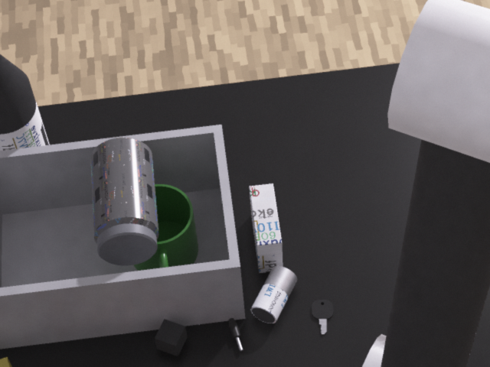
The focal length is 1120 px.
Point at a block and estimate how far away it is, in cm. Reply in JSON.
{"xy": [171, 337], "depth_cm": 128.4}
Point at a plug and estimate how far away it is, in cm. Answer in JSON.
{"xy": [235, 332], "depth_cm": 130.3}
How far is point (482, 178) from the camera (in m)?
0.762
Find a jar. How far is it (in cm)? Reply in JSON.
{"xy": [124, 201], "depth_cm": 123.8}
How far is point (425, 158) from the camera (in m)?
0.786
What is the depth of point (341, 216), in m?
1.400
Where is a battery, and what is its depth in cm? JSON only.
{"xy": [274, 294], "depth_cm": 130.3}
